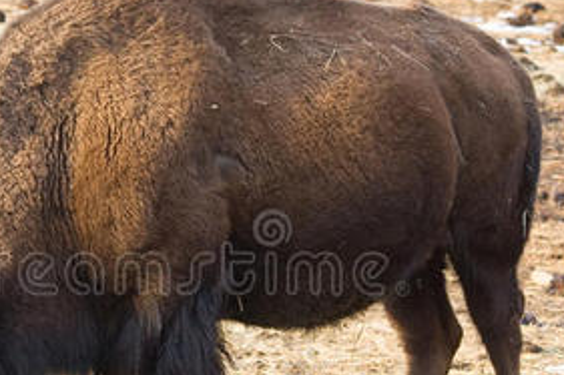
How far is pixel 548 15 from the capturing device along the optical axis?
4906cm

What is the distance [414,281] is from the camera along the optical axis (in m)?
17.1

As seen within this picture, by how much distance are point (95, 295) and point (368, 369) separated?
6.21 m

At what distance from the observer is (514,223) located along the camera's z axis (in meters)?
17.1

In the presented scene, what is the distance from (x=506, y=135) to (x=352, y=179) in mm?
1681

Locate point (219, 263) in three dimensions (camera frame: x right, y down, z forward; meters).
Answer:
(-0.28, 0.34, 14.70)

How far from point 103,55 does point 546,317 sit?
9.05 m

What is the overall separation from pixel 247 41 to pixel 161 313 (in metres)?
1.67

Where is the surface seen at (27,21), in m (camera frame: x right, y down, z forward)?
(-1.19, -0.78, 15.35)

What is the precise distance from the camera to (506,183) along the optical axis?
16.9m

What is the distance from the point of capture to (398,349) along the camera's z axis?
21.7m

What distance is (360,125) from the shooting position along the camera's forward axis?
15600 mm

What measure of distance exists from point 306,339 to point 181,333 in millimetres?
7512

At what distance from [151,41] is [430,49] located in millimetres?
2161

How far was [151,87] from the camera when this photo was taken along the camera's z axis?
47.9 feet

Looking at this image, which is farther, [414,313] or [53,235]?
[414,313]

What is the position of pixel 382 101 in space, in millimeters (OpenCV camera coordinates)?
(480, -413, 15754)

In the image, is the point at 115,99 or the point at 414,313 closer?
the point at 115,99

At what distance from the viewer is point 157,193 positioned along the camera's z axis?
46.8 feet

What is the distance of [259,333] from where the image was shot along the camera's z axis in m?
22.5

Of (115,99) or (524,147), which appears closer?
(115,99)
